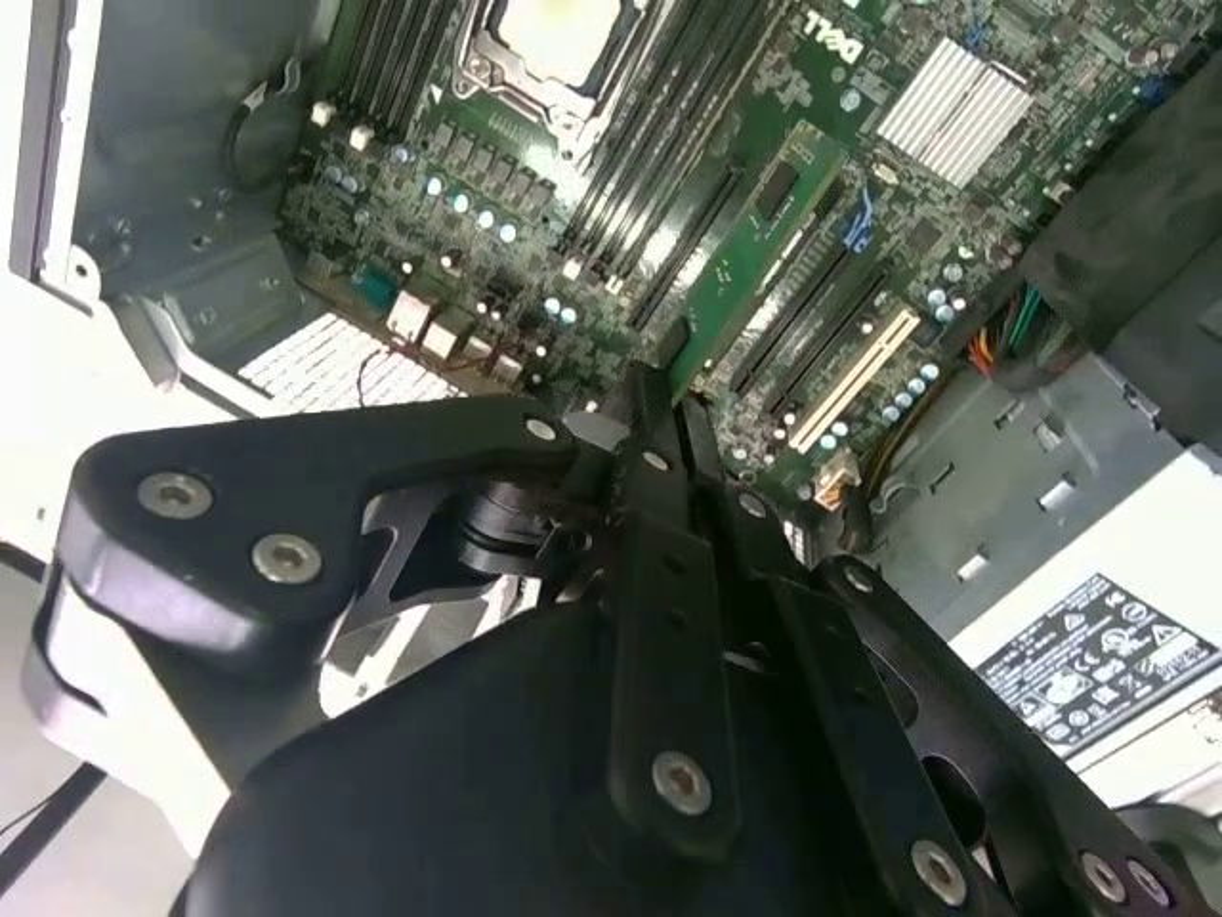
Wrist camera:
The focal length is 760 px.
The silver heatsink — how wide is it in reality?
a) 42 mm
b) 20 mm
a)

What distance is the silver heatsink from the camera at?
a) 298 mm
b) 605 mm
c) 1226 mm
a)

